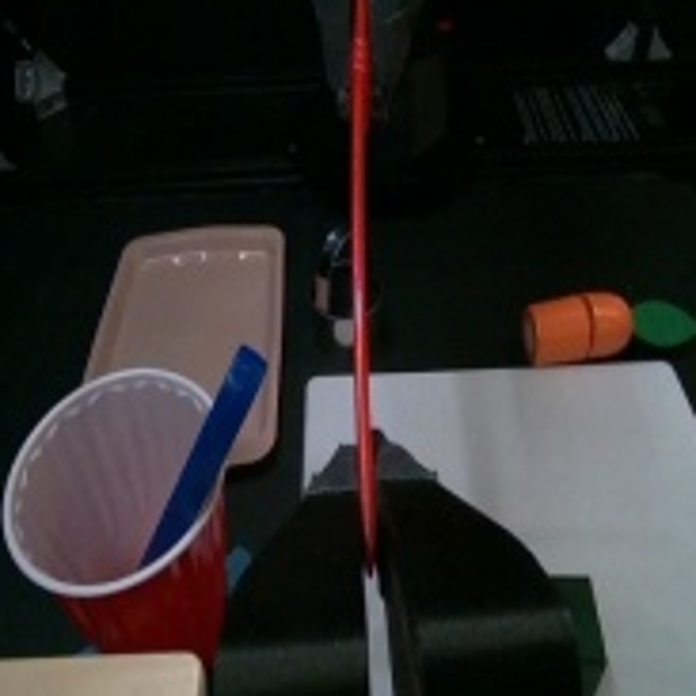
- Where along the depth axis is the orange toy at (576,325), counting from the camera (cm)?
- 38.8 cm
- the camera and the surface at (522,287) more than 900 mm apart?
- no
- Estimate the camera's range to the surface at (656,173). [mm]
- 558 mm
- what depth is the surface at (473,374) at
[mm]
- 397 mm
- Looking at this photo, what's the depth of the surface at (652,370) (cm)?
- 39.2 cm
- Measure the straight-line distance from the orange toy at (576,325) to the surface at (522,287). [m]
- 0.076 m
